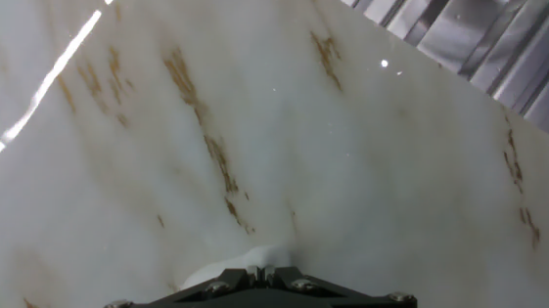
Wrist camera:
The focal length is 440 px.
[request] Can you tell how far the spot at column 110, row 127 is from the camera in m? Number only.
[reply] 0.290
[request] What's the depth of the spot at column 415, row 286 in this frame in m? Number only.
[reply] 0.279
[request] Report the depth value at the spot at column 280, row 93. Use m. Number only.
[reply] 0.287
[request] More than 0.6 meters between the camera and the spot at column 439, row 29? Answer yes or no.
[reply] no
[request] For this image, determine the depth of the spot at column 498, row 218. Use m. Number only.
[reply] 0.278
